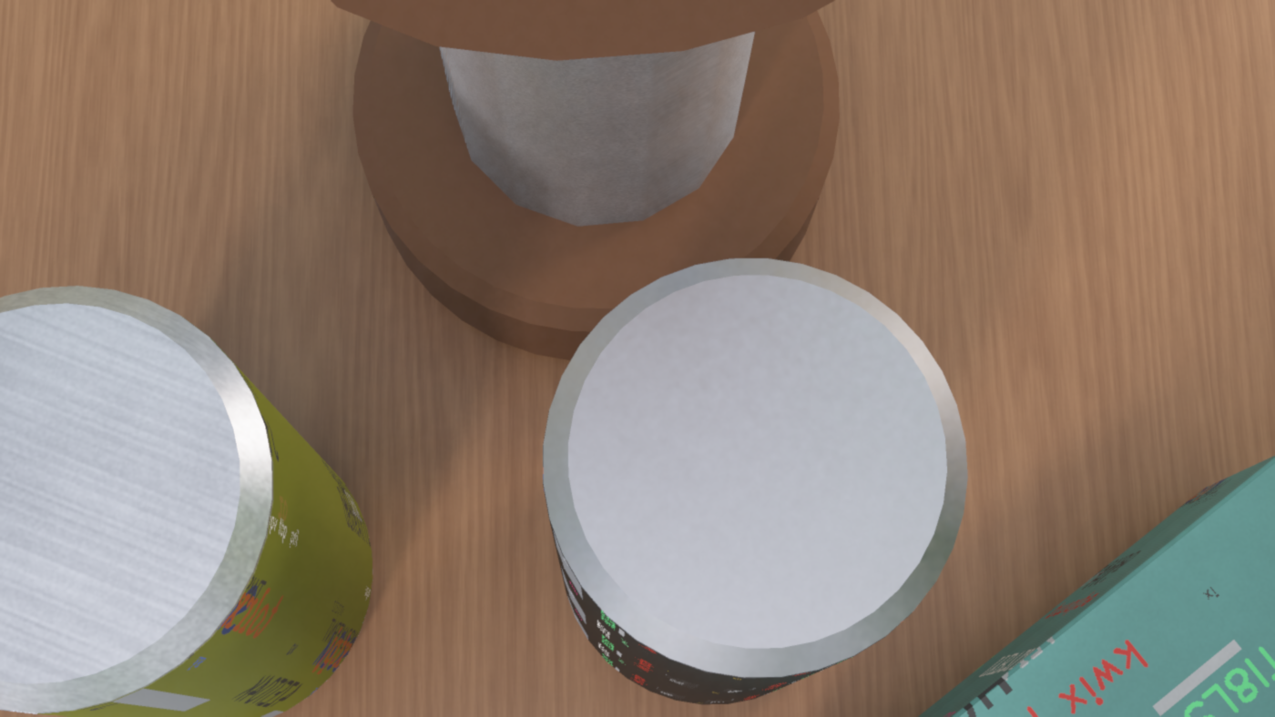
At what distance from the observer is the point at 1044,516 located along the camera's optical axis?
37.6 centimetres

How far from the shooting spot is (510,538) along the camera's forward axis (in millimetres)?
373

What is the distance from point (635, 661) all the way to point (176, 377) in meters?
0.097

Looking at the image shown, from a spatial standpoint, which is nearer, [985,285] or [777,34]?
[777,34]

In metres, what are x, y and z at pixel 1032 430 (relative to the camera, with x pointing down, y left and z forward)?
(0.017, -0.090, 0.381)

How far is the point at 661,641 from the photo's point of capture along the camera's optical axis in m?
0.250

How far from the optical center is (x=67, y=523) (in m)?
0.250

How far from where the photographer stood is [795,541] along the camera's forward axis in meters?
0.251

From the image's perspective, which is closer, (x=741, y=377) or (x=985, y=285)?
(x=741, y=377)

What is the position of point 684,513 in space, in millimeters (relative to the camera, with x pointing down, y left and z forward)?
(23, -7, 252)

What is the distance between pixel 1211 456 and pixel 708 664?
17.9 cm

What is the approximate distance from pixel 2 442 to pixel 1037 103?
9.98 inches

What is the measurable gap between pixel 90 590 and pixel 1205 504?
0.727ft

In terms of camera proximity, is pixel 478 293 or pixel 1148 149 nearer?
pixel 478 293

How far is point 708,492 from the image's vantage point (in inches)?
9.94

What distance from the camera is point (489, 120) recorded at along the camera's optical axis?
0.317 metres

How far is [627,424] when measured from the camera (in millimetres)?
255
